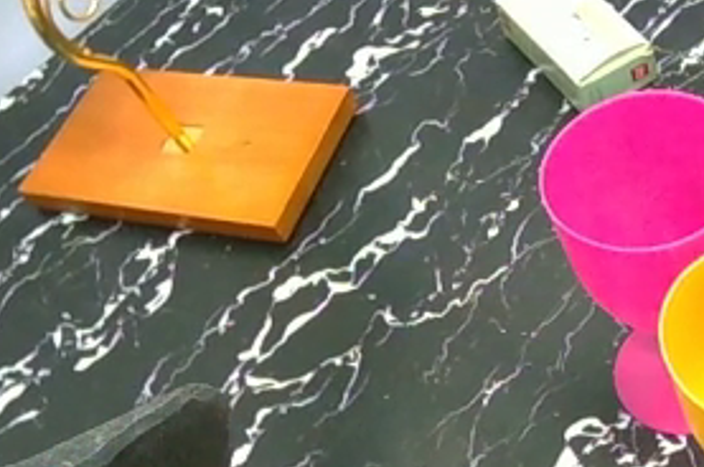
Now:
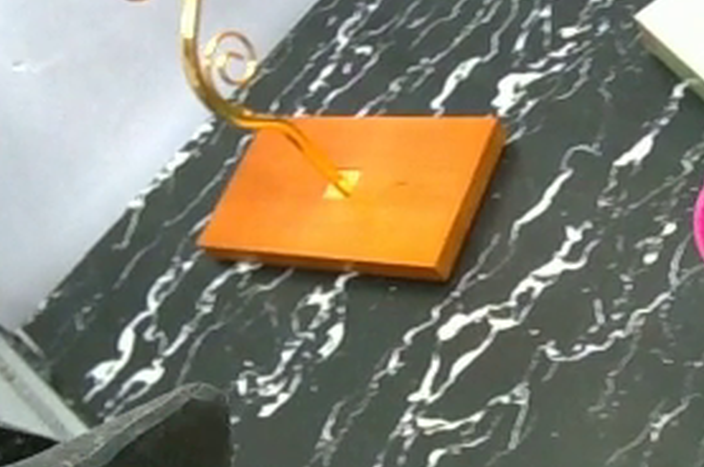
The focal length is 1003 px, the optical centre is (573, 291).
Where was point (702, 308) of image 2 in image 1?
[540, 281]
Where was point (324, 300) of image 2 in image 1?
[153, 256]
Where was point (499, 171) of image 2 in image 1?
[347, 139]
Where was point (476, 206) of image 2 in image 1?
[321, 172]
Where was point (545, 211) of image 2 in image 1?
[391, 181]
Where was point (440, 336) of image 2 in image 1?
[275, 297]
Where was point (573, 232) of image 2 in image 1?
[417, 203]
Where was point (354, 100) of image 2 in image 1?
[201, 59]
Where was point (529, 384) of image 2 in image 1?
[363, 347]
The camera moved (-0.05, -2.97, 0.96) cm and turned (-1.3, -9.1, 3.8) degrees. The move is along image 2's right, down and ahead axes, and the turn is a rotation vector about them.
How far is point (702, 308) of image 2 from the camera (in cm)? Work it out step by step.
Same point in image 1: (540, 281)
Lens distortion: small
Without the rotation = (540, 281) rotated by (1.3, 9.1, -3.8) degrees = (699, 255)
Shift in y = 255 − 308 = -53 px
Pixels from centre = 255 − 291 = -36 px
Depth = (focal length × move down − pixels from centre × move ahead) / shift = (1003 × (-2.97) − (-36) × 0.96) / (-53) = (-2978.91 − (-34.56)) / (-53) = -2944.35 / (-53) = 55.6 cm
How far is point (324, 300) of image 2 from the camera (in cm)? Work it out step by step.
Same point in image 1: (153, 256)
Lens distortion: small
Without the rotation = (153, 256) rotated by (1.3, 9.1, -3.8) degrees = (328, 257)
Shift in y = 257 − 300 = -43 px
Pixels from centre = 257 − 291 = -34 px
Depth = (focal length × move down − pixels from centre × move ahead) / shift = (1003 × (-2.97) − (-34) × 0.96) / (-43) = (-2978.91 − (-32.64)) / (-43) = -2946.27 / (-43) = 68.5 cm
